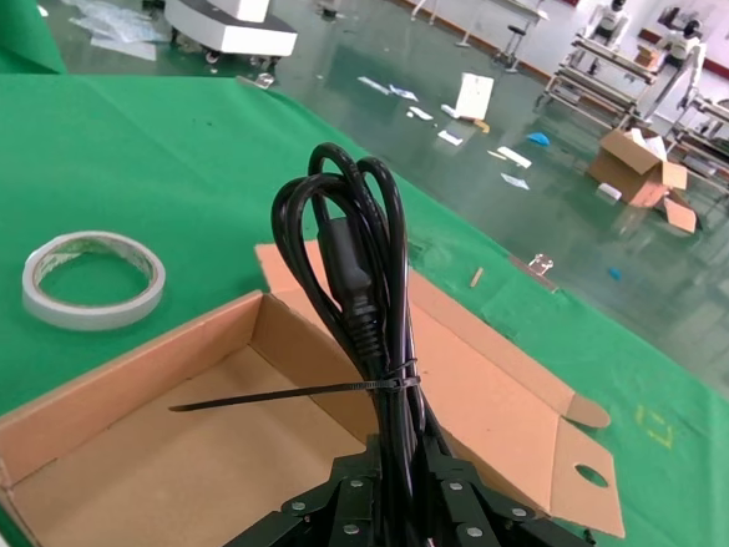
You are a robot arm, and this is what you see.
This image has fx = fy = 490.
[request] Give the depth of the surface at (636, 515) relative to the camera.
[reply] about 1.3 ft
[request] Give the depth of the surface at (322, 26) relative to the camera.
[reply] about 15.4 ft
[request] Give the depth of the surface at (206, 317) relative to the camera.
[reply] about 1.0 ft
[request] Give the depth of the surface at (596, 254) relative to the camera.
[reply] about 10.1 ft
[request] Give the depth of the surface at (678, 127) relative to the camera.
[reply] about 18.3 ft
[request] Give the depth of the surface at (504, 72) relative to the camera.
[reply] about 20.3 ft
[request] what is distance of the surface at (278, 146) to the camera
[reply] about 2.2 ft
